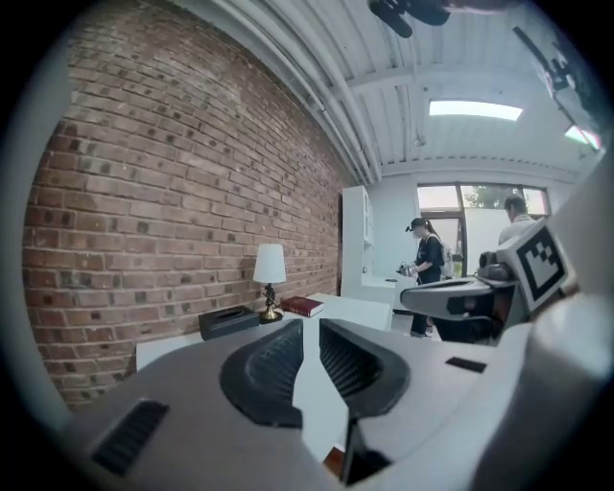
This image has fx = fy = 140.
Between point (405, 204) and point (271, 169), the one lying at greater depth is point (405, 204).
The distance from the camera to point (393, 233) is 2.49 m.
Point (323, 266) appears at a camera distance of 1.42 m.
